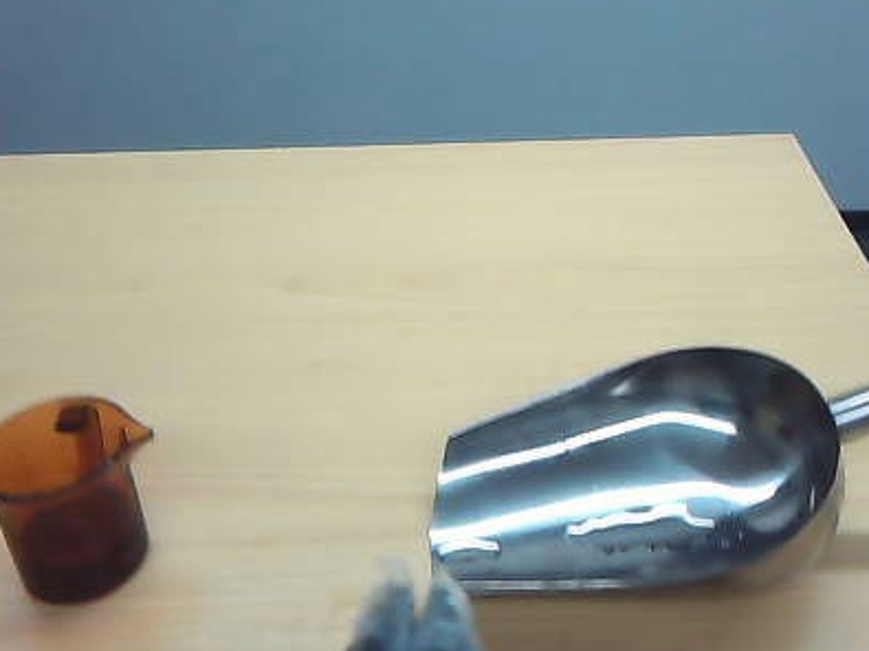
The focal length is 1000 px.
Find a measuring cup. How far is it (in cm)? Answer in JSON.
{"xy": [53, 476], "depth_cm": 41.2}
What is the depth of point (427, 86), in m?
1.881
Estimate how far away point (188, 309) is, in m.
0.581
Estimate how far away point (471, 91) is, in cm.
189.4
